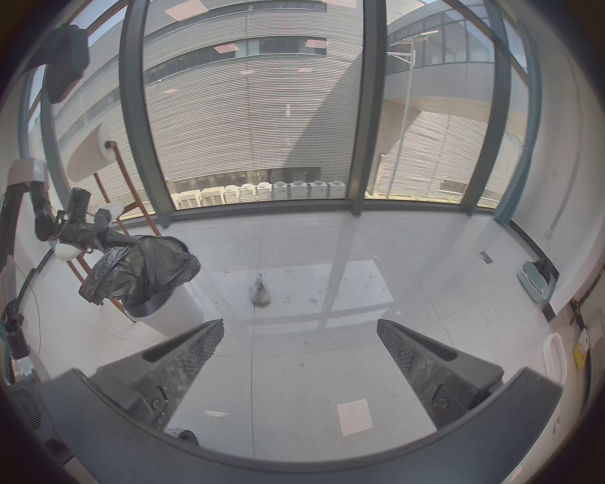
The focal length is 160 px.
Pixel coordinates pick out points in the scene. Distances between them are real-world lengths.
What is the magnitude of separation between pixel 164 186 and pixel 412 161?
1.902 metres

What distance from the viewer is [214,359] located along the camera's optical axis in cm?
45.5

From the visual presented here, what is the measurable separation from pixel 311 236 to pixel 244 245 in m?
0.379

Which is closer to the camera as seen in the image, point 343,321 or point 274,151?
point 343,321

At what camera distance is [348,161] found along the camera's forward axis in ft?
3.470

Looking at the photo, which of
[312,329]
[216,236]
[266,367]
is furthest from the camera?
[216,236]

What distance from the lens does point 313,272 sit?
28.99 inches

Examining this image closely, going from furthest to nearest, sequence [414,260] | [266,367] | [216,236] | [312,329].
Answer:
[216,236]
[414,260]
[312,329]
[266,367]

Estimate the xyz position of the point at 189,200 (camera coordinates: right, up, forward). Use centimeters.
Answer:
(-88.0, 33.2, 111.6)

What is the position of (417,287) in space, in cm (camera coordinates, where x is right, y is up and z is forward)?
(53.4, -20.5, 63.4)

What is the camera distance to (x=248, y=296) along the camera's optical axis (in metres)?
0.654

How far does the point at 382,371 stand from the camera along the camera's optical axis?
1.343ft

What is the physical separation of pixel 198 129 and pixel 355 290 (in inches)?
50.99

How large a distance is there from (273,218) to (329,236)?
15.58 inches

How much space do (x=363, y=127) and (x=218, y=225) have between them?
1.129 m

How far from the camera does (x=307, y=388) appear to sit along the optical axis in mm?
397

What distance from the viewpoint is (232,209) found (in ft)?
3.600

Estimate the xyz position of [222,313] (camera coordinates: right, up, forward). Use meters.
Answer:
(-0.317, -0.287, 0.598)

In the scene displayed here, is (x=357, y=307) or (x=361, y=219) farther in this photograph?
(x=361, y=219)

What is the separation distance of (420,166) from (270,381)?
1618 millimetres

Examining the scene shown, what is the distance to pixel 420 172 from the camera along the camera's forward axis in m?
1.087

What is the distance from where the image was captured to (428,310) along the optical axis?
54.5 cm

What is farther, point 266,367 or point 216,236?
point 216,236
